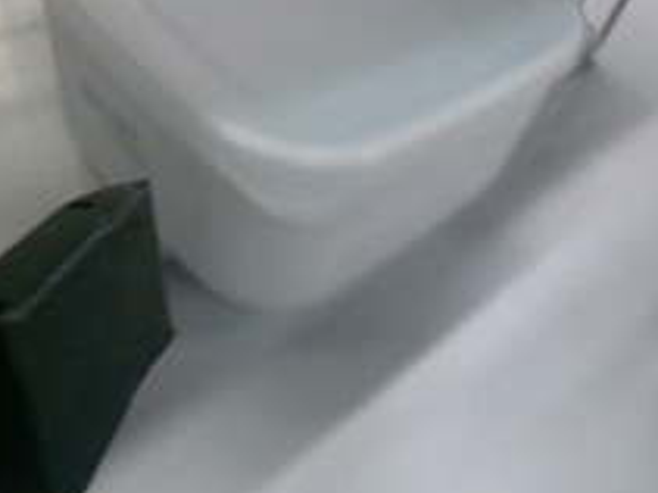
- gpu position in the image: no gpu in this image
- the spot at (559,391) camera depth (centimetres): 20
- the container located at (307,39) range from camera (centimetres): 15
